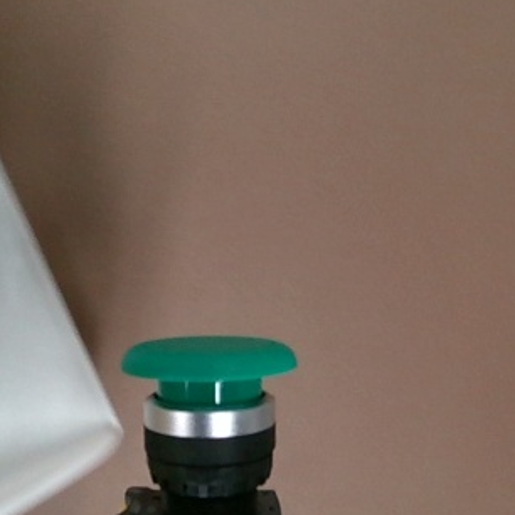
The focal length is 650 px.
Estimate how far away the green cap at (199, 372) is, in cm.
14.4
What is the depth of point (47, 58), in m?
0.36
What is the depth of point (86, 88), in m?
0.36
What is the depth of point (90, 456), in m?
0.28
